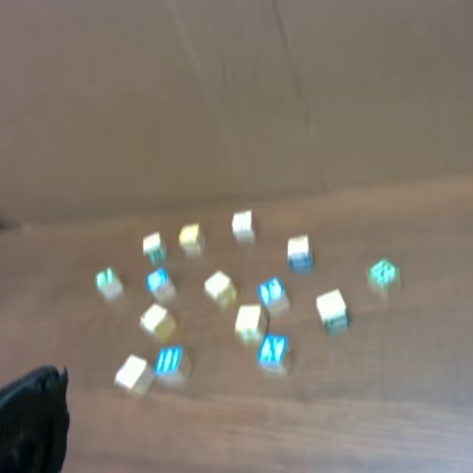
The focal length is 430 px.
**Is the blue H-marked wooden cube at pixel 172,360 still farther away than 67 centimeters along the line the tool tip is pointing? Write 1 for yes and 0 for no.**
0

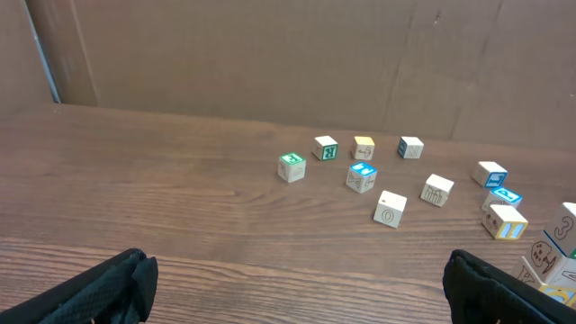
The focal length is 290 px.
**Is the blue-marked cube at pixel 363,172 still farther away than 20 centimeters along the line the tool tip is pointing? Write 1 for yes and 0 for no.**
1

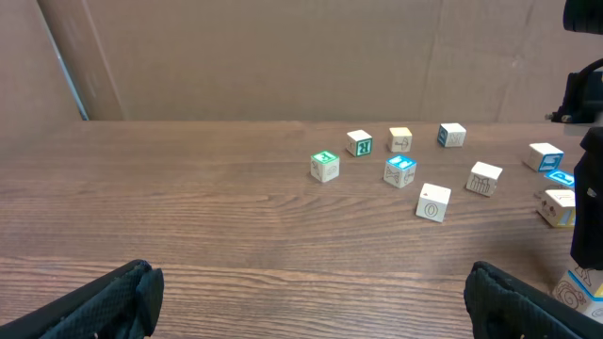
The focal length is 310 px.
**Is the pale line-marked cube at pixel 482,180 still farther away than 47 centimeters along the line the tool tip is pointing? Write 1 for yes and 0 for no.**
0

